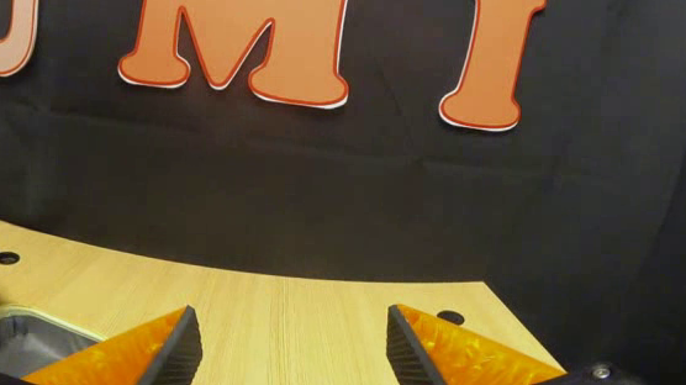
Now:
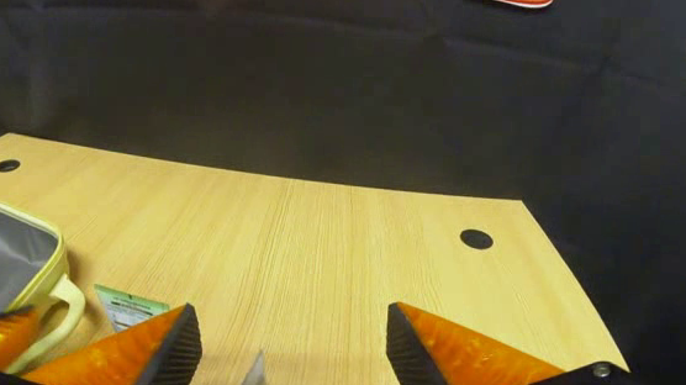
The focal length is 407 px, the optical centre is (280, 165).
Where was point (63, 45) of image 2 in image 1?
[67, 146]
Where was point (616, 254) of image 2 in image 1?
[568, 318]
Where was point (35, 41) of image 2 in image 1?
[36, 137]
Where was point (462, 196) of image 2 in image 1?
[434, 283]
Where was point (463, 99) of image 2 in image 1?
[437, 209]
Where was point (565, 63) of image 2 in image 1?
[524, 172]
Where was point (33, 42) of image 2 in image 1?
[35, 138]
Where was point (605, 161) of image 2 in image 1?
[556, 246]
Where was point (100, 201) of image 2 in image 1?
[114, 304]
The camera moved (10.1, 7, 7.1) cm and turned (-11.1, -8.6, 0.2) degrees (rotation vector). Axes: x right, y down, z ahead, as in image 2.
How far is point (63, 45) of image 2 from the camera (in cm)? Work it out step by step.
In image 1: (67, 146)
Lens distortion: too large to triangulate
Depth by eye ≈ 60.5 cm
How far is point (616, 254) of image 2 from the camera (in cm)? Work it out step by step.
In image 1: (568, 318)
Lens distortion: too large to triangulate
Depth by eye ≈ 65.5 cm
